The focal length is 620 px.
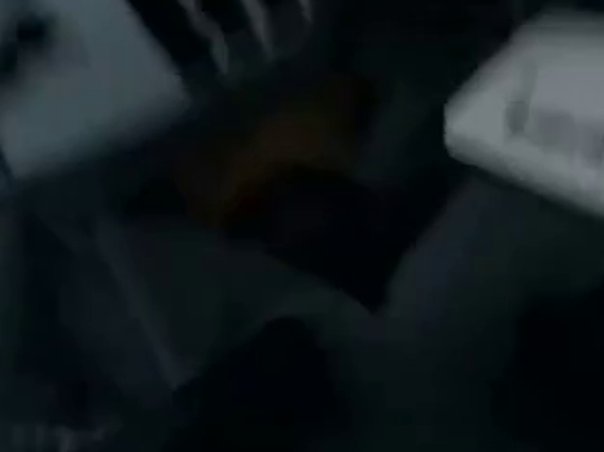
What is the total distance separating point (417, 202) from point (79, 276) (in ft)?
0.223

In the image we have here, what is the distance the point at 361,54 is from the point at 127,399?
8.0 cm

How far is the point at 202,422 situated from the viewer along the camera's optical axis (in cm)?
6.9

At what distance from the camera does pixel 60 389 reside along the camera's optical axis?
127 millimetres

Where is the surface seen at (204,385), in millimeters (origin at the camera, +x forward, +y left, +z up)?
(79, 12, -20)

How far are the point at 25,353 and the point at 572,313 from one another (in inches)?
4.05

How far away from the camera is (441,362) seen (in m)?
0.102

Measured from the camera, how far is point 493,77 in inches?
3.88

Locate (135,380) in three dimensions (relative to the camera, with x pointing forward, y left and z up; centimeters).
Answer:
(12.5, 3.3, -3.1)

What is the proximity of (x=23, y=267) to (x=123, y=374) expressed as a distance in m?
0.028

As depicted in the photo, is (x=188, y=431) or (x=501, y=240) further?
(x=501, y=240)

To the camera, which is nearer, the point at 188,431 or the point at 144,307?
the point at 188,431

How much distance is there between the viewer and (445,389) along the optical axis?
10.3 centimetres

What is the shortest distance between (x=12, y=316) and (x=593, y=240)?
0.108m

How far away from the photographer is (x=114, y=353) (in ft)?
0.412

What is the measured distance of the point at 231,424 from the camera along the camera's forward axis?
6.9 centimetres

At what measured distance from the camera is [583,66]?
0.094 metres

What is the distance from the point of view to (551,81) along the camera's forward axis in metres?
0.095

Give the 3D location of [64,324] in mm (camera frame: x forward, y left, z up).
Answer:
(127, 47, -20)

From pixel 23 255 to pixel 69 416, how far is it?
33 millimetres
